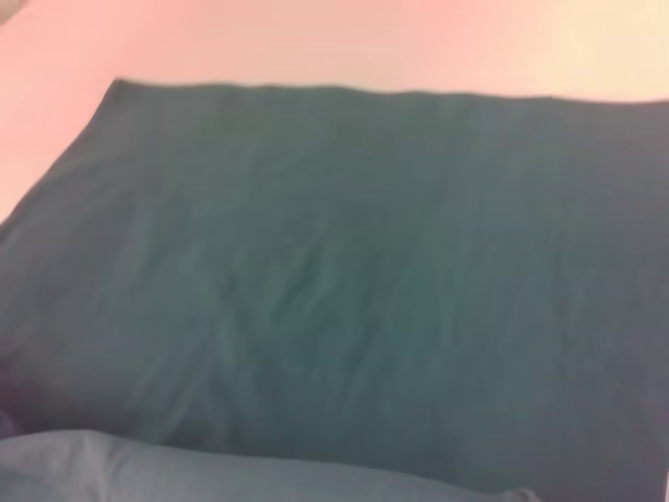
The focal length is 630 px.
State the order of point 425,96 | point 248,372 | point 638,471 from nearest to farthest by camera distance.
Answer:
point 638,471 → point 248,372 → point 425,96

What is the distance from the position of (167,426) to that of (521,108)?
0.336m

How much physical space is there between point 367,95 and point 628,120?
8.13 inches

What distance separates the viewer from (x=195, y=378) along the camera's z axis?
393 mm

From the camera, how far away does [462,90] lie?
0.514m

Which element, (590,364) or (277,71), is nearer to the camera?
(590,364)

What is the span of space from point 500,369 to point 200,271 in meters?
0.221

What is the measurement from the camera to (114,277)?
46.9 centimetres

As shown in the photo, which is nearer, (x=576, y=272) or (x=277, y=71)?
(x=576, y=272)

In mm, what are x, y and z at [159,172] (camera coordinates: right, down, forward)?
(-155, -70, 542)

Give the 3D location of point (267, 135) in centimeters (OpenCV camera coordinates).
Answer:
(-6.3, -10.0, 53.8)

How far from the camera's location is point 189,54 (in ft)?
2.198

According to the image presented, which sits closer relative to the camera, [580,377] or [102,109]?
[580,377]

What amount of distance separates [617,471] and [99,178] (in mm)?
458

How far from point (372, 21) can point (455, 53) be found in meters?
0.114

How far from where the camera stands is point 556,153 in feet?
1.446

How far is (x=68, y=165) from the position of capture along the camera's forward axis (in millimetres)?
587

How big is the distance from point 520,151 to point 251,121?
236mm

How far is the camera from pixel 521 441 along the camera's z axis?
316mm

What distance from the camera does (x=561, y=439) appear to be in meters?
0.312

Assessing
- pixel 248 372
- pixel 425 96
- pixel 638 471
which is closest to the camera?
pixel 638 471

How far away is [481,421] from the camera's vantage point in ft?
1.076

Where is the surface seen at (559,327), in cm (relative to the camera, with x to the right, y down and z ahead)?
(12.1, 4.1, 35.2)
